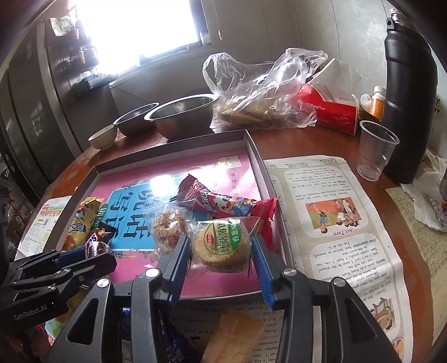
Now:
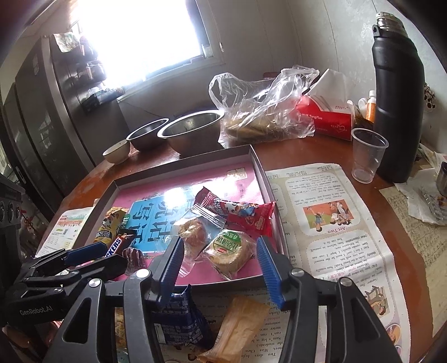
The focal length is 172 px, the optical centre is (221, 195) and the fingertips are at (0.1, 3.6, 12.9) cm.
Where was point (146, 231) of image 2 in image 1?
[122, 225]
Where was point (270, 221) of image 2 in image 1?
[271, 224]
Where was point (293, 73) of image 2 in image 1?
[299, 53]
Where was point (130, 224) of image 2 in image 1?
[106, 215]
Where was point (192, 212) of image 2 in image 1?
[175, 204]
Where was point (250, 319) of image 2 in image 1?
[241, 342]
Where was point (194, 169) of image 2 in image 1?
[181, 155]
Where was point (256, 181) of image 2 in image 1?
[252, 171]
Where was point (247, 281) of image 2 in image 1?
[240, 297]
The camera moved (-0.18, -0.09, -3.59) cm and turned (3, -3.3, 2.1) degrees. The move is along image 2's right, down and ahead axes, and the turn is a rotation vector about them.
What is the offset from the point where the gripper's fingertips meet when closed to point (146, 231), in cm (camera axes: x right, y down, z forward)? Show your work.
Match in image 1: (122, 225)
Lens distortion: too large to triangulate
Depth ≈ 22.7 cm
Right of the camera ≈ -10.9 cm
Down from the camera ≈ 5.3 cm
Offset = (right, down, depth) − fingertips = (-10.9, 5.3, 22.7) − (0.1, 3.6, 12.9) = (-11.0, 1.7, 9.8) cm
Is that point where the fingertips would close? no
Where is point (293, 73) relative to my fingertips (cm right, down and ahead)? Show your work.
Match in image 1: (299, 53)
Lens distortion: too large to triangulate
Depth ≈ 18.8 cm
Right of the camera ≈ 10.4 cm
Down from the camera ≈ -17.8 cm
Offset = (right, down, depth) − fingertips = (10.4, -17.8, 18.8) − (0.1, 3.6, 12.9) = (10.3, -21.4, 5.9) cm
Is that point where the fingertips would close? no
